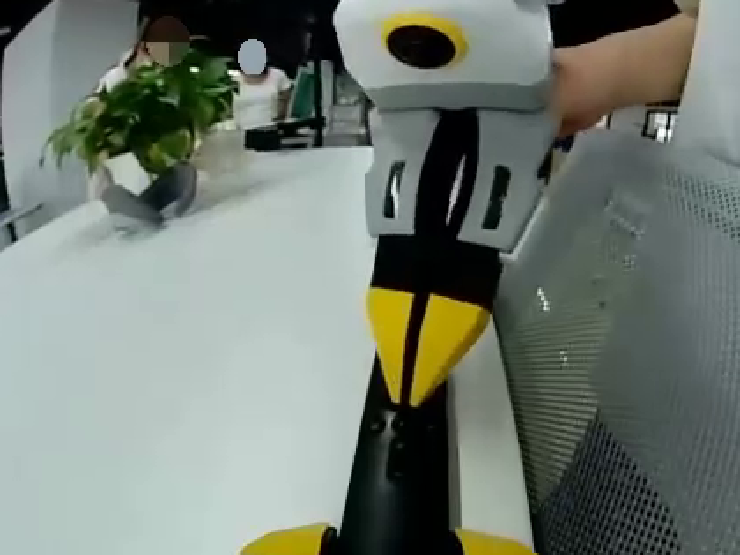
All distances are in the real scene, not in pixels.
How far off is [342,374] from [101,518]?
150mm

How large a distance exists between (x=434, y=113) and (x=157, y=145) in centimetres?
57.1

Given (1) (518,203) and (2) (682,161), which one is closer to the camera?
(1) (518,203)

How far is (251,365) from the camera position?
0.679 feet

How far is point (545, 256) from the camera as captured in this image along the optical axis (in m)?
0.244

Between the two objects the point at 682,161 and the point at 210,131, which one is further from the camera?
the point at 210,131

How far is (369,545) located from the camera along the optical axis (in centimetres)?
9.7

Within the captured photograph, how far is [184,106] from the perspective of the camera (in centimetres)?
52.3

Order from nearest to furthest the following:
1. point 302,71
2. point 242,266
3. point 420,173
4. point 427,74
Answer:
1. point 427,74
2. point 420,173
3. point 242,266
4. point 302,71

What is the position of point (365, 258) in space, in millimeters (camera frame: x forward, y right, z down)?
(353, -4, -18)

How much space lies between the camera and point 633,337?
0.143 metres

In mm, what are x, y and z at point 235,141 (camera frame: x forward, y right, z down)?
(617, -244, -254)

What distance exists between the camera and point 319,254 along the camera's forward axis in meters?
0.363

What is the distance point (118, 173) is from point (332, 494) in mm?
771

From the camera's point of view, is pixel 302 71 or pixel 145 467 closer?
pixel 145 467

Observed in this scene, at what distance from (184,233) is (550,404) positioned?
0.468 meters

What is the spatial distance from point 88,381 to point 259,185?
0.596m

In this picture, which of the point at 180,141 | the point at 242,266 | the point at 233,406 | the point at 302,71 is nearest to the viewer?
the point at 233,406

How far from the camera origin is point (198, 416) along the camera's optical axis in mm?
169

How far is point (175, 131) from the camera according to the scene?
53.5 cm

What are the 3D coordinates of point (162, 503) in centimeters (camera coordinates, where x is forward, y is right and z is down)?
(12.0, -9.2, 9.1)

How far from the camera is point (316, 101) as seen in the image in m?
1.613

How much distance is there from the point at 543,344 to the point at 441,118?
0.467 ft
